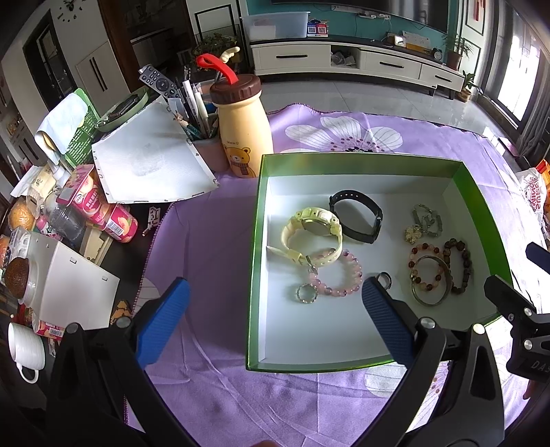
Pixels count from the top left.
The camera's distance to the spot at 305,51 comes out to 4.0 feet.
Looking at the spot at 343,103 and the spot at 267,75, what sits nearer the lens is the spot at 343,103.
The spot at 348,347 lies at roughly 0.6 feet from the camera.
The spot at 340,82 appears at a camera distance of 4.7 feet.
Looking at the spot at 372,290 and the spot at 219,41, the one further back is the spot at 219,41.
